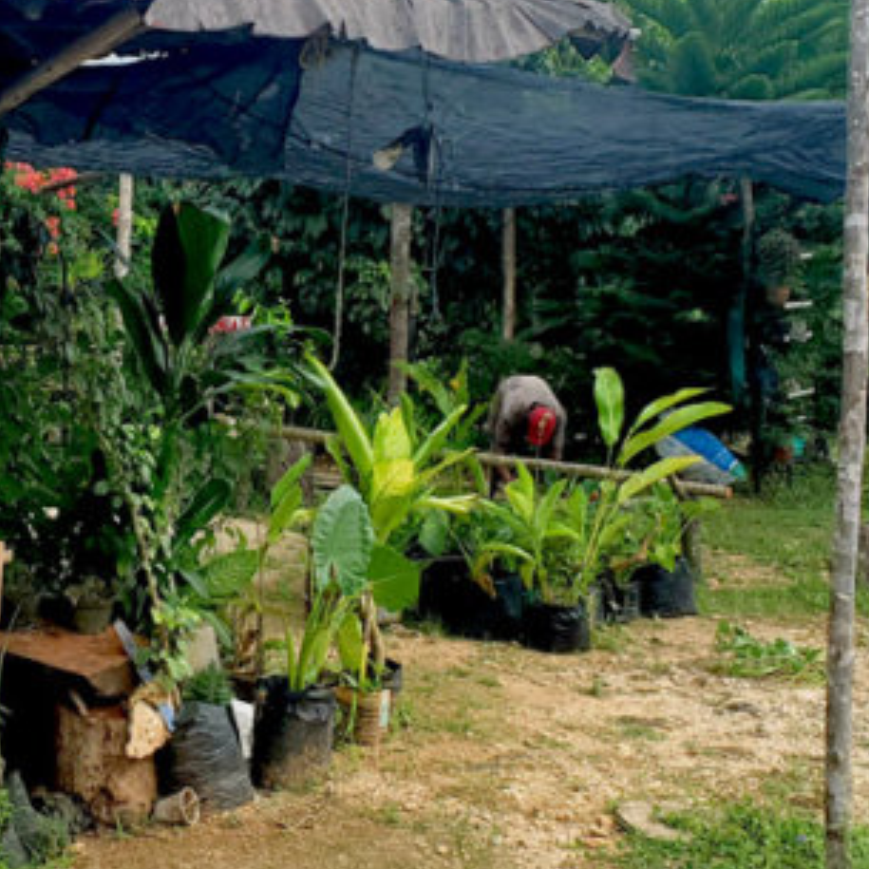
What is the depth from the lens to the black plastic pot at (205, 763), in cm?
492.2
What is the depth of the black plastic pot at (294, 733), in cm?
518.8
